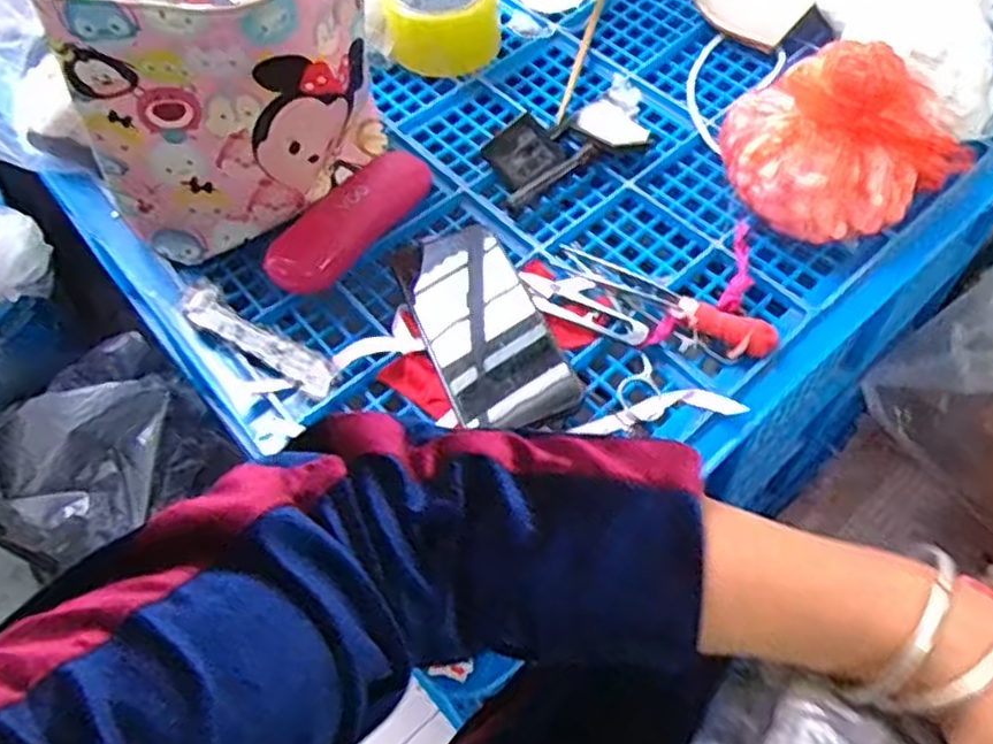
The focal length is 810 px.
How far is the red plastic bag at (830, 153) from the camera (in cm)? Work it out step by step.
Endpoints: (747, 207), (932, 90)
Physical span ≈ 15.0 cm
Apparent span = √((932 - 747)² + (207 - 90)²) = 219 px
Depth = focal length · physical span / apparent span = 810 · 15.0 / 219 = 55.5 cm
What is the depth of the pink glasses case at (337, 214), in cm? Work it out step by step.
Endpoints: (276, 285), (415, 156)
Physical span ≈ 14.1 cm
Apparent span = √((415 - 276)² + (285 - 156)²) = 190 px
Depth = focal length · physical span / apparent span = 810 · 14.1 / 190 = 60.1 cm
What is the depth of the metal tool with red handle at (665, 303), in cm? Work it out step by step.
Endpoints: (570, 268), (776, 347)
Physical span ≈ 15.0 cm
Apparent span = √((776 - 570)² + (347 - 268)²) = 221 px
Depth = focal length · physical span / apparent span = 810 · 15.0 / 221 = 55.0 cm
